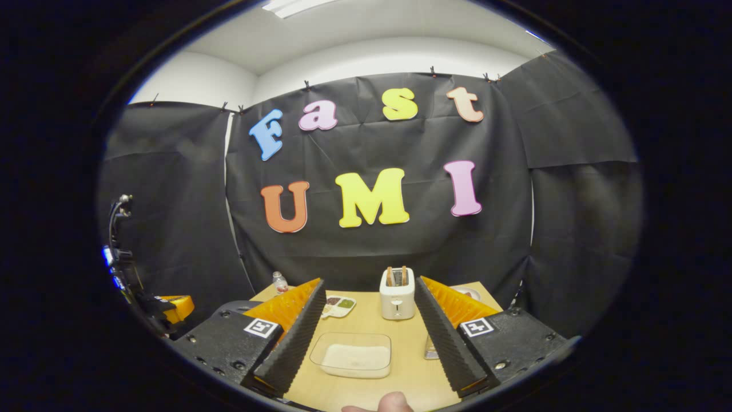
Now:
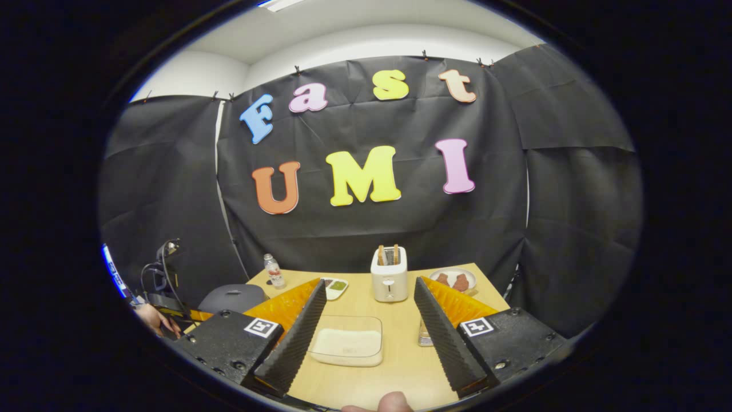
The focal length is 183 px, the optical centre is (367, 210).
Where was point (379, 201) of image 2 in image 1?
[387, 224]
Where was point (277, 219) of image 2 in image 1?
[286, 238]
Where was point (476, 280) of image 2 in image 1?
[480, 297]
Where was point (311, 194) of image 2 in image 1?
[320, 214]
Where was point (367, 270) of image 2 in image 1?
[375, 290]
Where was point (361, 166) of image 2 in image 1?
[370, 188]
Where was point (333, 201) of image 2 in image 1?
[341, 223]
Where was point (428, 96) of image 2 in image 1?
[437, 116]
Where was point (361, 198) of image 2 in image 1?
[370, 220]
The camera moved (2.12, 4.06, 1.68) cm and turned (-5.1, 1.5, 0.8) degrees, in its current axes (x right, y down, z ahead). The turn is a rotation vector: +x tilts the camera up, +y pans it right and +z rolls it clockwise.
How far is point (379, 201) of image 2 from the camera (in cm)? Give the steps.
In image 1: (387, 224)
Lens distortion: small
Without the rotation = (387, 224) rotated by (5.1, -1.5, -0.8) degrees = (382, 207)
Shift in y = 207 - 201 = 6 px, too small to triangulate
Depth by eye ≈ 89.7 cm
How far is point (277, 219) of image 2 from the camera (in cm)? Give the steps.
In image 1: (286, 238)
Lens distortion: too large to triangulate
Depth by eye ≈ 94.4 cm
